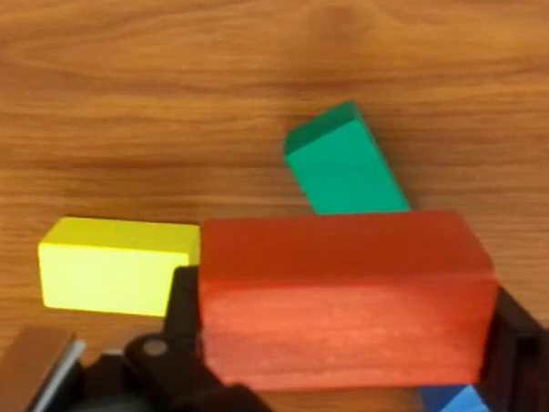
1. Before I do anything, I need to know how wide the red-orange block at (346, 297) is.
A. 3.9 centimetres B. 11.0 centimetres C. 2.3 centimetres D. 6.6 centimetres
A. 3.9 centimetres
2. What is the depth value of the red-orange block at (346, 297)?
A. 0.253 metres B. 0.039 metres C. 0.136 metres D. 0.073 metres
C. 0.136 metres
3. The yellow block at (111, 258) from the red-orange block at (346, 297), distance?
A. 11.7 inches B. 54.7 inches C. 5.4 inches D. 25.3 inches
C. 5.4 inches
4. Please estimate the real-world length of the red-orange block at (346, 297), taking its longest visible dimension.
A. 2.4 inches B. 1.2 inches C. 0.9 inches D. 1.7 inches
A. 2.4 inches
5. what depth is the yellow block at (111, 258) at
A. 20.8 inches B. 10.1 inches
B. 10.1 inches
